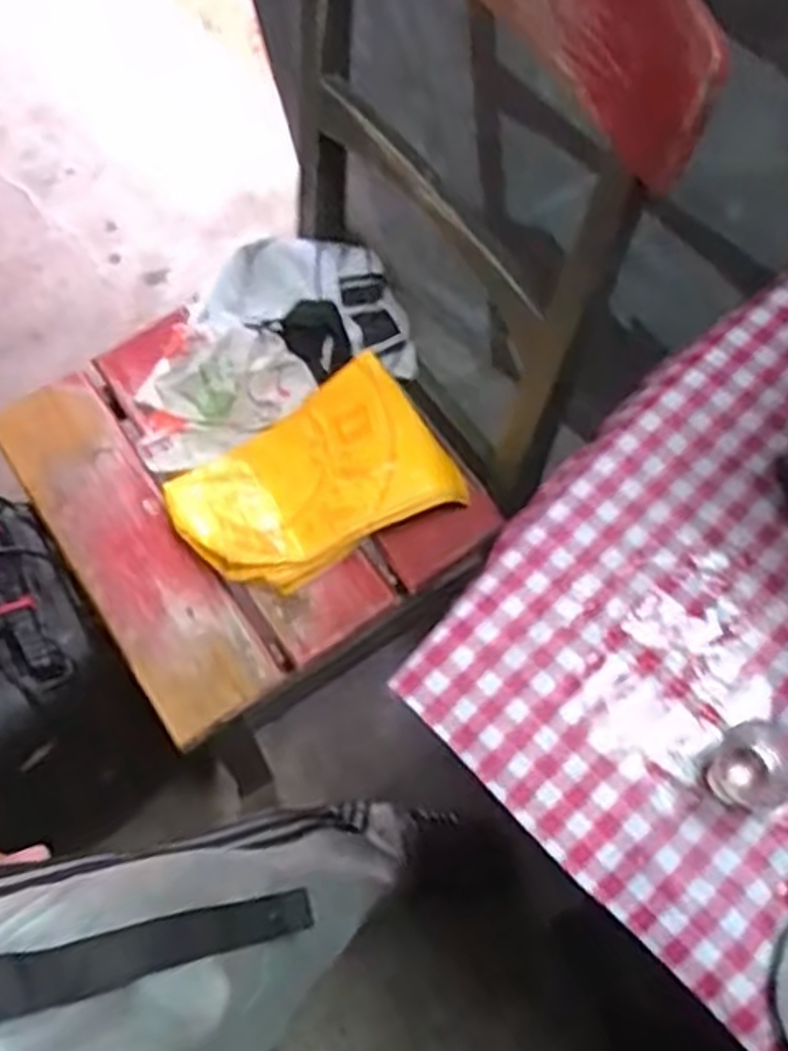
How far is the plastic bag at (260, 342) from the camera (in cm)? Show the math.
Endpoints: (136, 401), (396, 297)
Real size ≈ 28.0 cm
Size in pixels = √((396 − 136)² + (401 − 297)²) = 280 px
Focal length ≈ 960 px
Distance = focal length × real size ÷ size in pixels = 960 × 28.0 ÷ 280 = 96.0 cm
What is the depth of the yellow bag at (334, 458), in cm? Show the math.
Endpoints: (204, 560), (421, 417)
Real size ≈ 24.3 cm
Size in pixels = √((421 − 204)² + (560 − 417)²) = 260 px
Distance = focal length × real size ÷ size in pixels = 960 × 24.3 ÷ 260 = 89.7 cm
